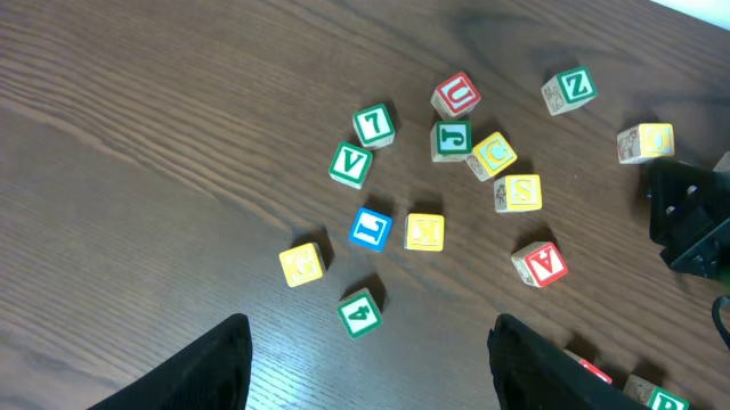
Is a gripper opening of 2 cm too small to fit around the pale-yellow-topped cube at (302, 263)?
=> Yes
Which way across the photo must the pale-yellow-topped cube at (302, 263) be dragged so that it reaches the pale yellow cube at (518, 193)? Answer right or left.
=> Right
With respect to the picture, does the pale yellow cube at (518, 193) head down or up to reach the pale-yellow-topped cube at (302, 263)?
=> Down
